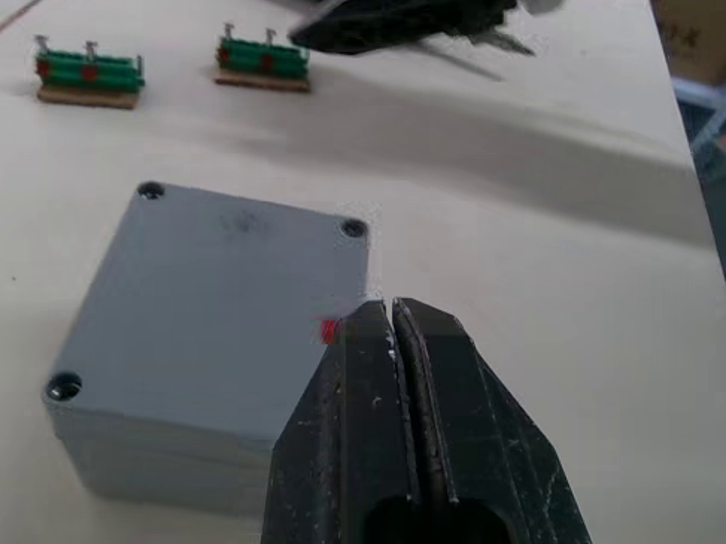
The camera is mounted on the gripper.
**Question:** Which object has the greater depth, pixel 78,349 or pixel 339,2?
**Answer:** Pixel 339,2.

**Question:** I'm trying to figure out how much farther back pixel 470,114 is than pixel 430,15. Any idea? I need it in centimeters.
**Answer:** 8.4 centimeters.

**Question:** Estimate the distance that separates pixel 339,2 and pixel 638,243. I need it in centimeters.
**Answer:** 18.2 centimeters.

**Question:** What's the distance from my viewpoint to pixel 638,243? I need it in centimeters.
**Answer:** 29.2 centimeters.

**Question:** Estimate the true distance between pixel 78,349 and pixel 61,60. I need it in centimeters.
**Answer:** 18.5 centimeters.

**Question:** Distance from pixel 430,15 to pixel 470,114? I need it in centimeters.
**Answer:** 9.2 centimeters.

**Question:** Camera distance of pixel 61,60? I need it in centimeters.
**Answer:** 26.0 centimeters.

